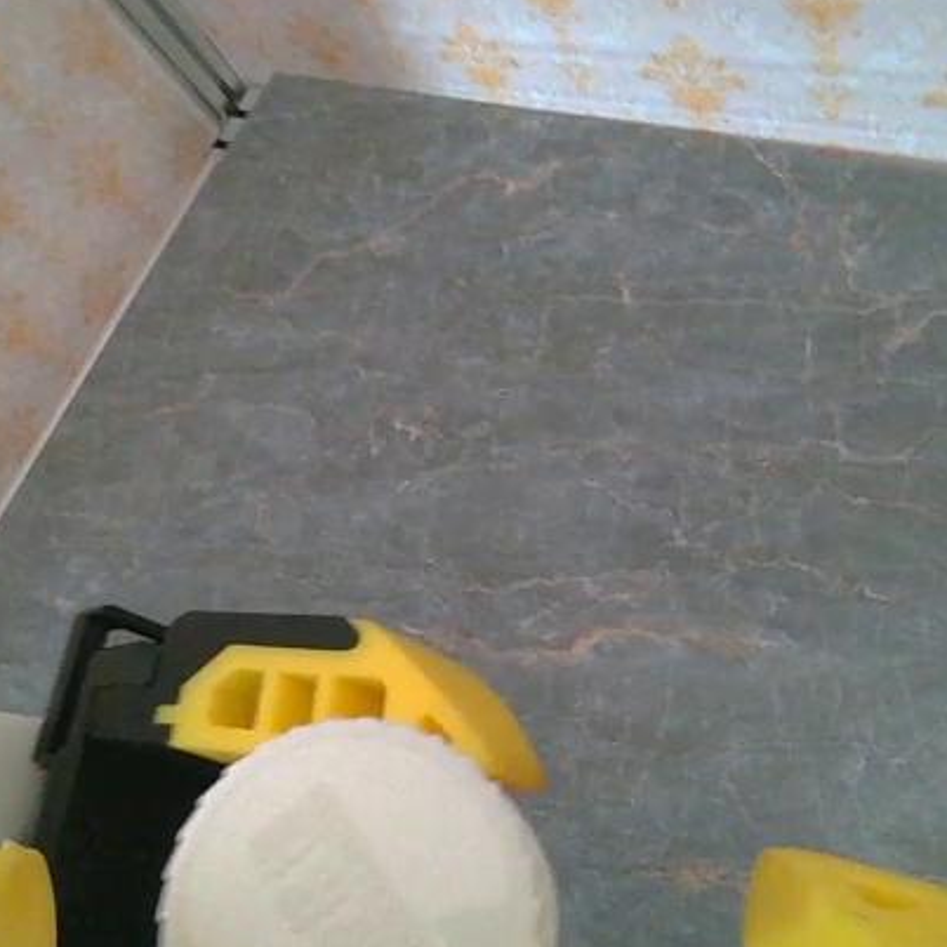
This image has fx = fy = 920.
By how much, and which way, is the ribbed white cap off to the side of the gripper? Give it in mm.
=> left by 4 millimeters
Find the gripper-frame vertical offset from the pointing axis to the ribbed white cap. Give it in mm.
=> down by 3 millimeters
